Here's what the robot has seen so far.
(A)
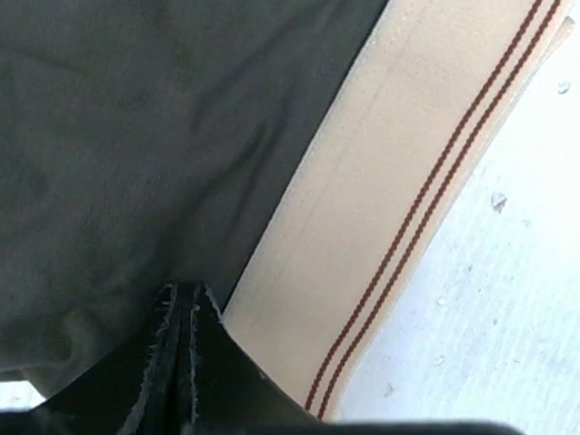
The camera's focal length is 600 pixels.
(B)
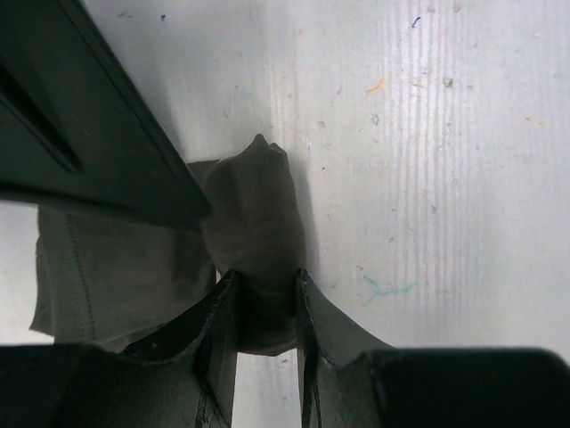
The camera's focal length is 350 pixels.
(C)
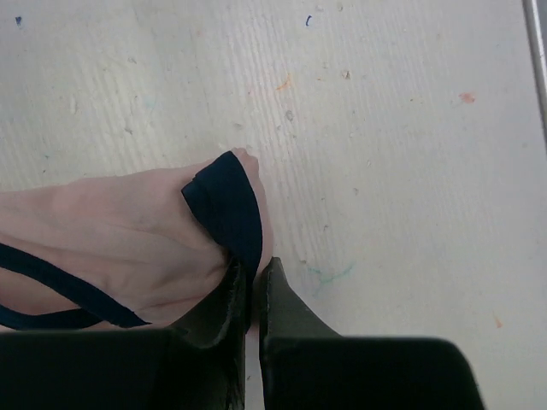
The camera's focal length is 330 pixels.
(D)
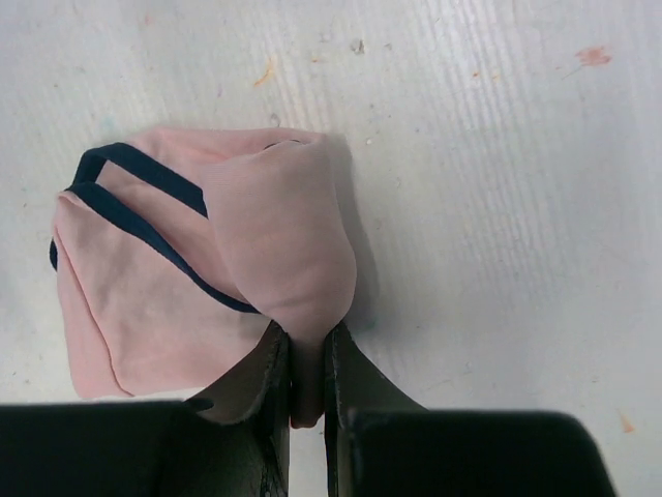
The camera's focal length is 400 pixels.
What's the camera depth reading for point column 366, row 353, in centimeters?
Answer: 15.6
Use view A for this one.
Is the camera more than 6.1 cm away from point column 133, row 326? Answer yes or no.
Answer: yes
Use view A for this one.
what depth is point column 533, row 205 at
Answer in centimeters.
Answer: 16.0
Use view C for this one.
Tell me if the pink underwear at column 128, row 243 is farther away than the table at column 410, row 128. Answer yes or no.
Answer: no
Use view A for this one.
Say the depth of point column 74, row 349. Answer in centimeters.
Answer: 14.0
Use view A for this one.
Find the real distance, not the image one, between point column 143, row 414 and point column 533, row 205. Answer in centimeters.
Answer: 12.1
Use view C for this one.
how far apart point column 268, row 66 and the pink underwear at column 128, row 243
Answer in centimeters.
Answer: 10.1
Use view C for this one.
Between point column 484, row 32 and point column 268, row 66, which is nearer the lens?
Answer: point column 268, row 66
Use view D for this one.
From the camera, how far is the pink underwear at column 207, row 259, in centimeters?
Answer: 14.3
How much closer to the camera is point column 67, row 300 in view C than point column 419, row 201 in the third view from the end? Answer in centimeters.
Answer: 2.5
